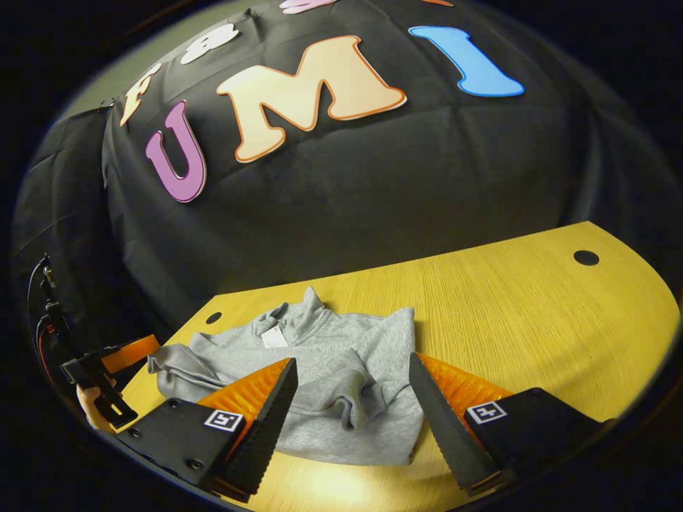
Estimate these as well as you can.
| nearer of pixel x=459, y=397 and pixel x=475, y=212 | Pixel x=459, y=397 |
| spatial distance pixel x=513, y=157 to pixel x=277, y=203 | 523 mm |
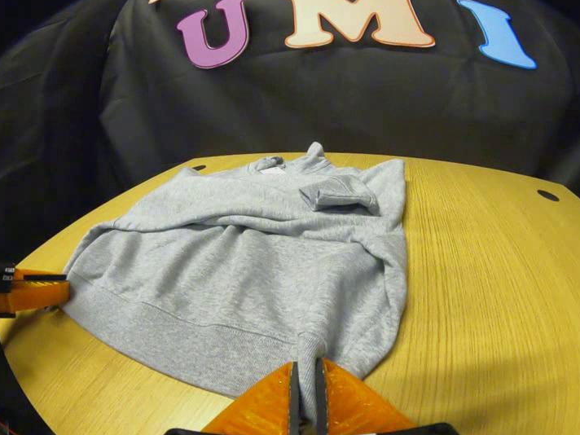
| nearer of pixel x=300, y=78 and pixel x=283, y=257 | Pixel x=283, y=257 |
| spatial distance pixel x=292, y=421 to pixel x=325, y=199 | 247 mm |
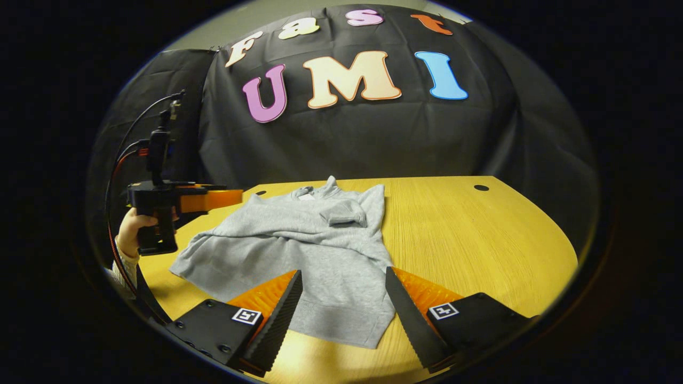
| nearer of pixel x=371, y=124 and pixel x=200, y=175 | Pixel x=371, y=124 |
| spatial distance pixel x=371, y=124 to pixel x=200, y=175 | 1018 mm |
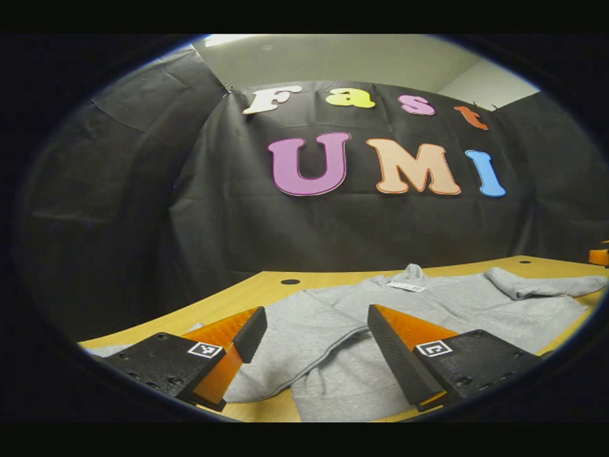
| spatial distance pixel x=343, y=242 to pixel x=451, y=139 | 659 mm |
